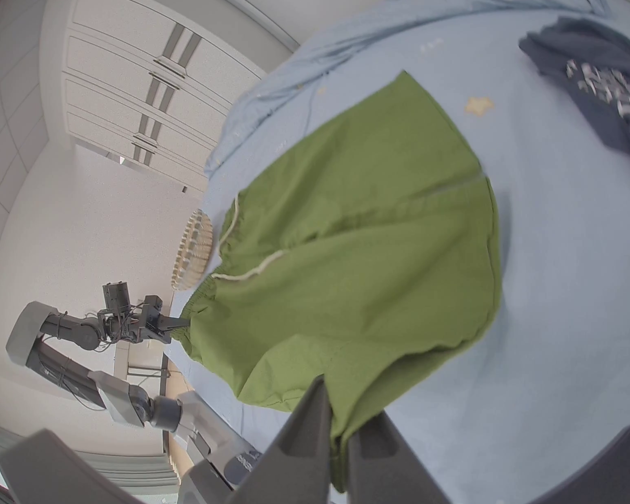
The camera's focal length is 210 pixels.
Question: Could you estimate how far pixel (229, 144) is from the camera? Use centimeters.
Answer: That's 90.6 cm.

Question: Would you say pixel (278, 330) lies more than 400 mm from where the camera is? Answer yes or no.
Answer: No

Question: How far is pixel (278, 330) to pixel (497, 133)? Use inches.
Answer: Best guess: 13.1 in.

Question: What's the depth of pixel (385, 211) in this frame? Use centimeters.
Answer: Somewhere near 20.8 cm.

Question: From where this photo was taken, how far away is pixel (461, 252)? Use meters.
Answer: That's 0.144 m.

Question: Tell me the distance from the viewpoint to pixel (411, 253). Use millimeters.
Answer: 164 mm or so.

